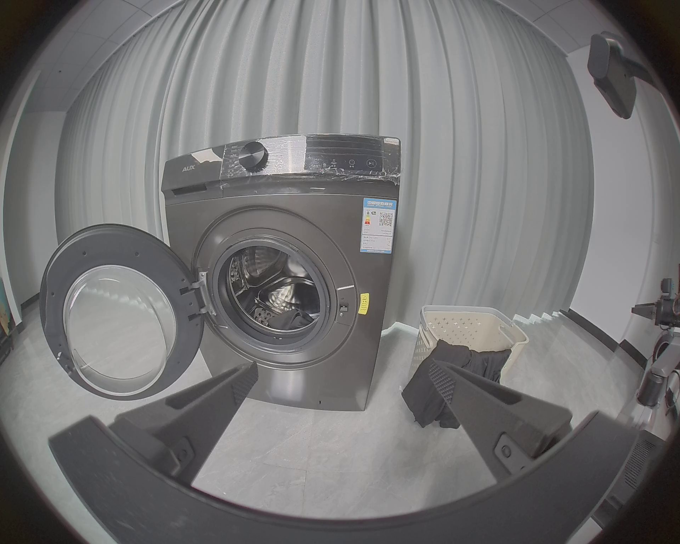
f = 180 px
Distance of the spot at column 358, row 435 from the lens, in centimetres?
49.3 cm.

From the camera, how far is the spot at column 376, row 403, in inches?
24.3 in.

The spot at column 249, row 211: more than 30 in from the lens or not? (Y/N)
N.

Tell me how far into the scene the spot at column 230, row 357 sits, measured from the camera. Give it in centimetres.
50.8 cm.

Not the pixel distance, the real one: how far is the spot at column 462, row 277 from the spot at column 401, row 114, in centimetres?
94.2 cm.

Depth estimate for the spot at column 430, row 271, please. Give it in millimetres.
950 mm.

